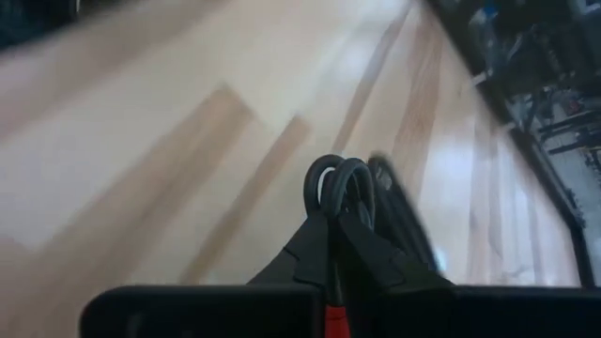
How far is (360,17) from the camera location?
0.294 m

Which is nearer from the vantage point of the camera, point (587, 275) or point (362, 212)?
point (362, 212)

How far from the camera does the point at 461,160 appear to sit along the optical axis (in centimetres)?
35.7

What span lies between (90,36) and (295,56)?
0.122 m

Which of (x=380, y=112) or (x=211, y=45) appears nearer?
(x=211, y=45)

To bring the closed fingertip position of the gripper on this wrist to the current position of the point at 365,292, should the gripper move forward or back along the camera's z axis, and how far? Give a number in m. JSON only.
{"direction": "back", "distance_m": 0.041}

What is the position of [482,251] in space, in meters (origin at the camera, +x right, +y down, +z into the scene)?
(0.190, 0.085, 0.320)

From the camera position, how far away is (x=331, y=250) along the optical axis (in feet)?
0.298

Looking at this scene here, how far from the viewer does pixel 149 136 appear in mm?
131

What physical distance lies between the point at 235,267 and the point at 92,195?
0.064m

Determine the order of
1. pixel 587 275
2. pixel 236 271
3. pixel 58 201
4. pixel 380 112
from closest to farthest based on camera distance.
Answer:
pixel 58 201 → pixel 236 271 → pixel 380 112 → pixel 587 275

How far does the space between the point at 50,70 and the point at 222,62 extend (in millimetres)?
78

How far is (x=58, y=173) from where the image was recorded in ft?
0.350

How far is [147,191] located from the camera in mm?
124

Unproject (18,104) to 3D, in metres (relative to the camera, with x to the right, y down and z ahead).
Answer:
(-0.098, -0.023, 0.105)

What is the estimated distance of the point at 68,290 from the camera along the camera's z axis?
0.325 ft

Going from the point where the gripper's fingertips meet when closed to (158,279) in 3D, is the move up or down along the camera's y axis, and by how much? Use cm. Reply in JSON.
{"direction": "down", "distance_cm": 2.3}

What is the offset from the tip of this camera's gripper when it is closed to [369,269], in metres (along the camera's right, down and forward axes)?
(0.004, 0.003, -0.044)

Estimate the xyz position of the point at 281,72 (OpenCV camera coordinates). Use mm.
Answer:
(-13, -64, 198)

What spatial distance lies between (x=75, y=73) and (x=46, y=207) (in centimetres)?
5.4

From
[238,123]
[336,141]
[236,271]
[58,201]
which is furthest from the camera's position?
[336,141]

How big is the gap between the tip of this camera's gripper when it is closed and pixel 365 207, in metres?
0.024

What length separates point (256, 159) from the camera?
16.5 cm

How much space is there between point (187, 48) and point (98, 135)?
6.6 centimetres

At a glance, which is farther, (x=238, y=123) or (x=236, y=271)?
(x=238, y=123)

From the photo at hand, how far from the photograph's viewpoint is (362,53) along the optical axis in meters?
0.277

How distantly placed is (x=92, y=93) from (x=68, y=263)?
6.5 cm
